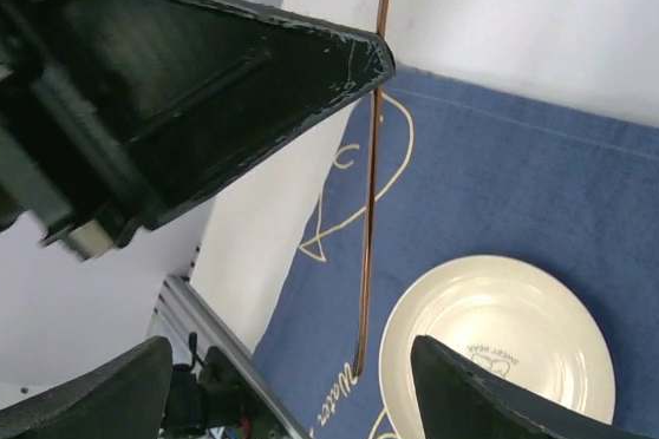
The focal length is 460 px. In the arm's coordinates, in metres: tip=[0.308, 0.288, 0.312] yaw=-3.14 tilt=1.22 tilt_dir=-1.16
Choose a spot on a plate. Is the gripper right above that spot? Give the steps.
Plate: pixel (497, 309)
Where the gripper would land: (570, 353)
Gap right in the image ~ -0.055 m
Gap up in the image ~ 0.037 m
Image right, in the arm's axes = (cos(yaw), sin(yaw)) = (cos(-3.14), sin(-3.14)) = (-1.000, -0.002)
Image up, in the arm's axes = (-sin(yaw), cos(yaw)) = (0.002, -1.000)
Move = gap right * image right + gap up * image up = -0.055 * (-1.000, -0.002) + 0.037 * (0.002, -1.000) = (0.055, -0.037) m
New position = tip + move = (0.308, 0.288) + (0.055, -0.037) = (0.363, 0.251) m
Distance to move = sqrt(0.055**2 + (-0.037)**2) = 0.066 m
Lined up (within 0.02 m)? 0.066 >= 0.02, so no
